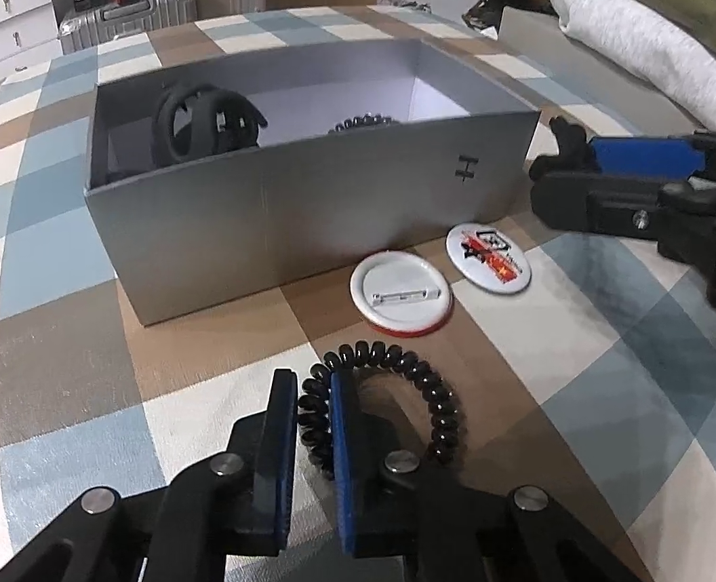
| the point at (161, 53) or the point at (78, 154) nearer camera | The point at (78, 154). |
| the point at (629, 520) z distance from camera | 4.4 inches. |
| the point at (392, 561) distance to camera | 4.1 inches. |
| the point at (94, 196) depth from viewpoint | 3.8 inches. |
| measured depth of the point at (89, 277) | 6.1 inches. |
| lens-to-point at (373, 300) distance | 6.3 inches. |
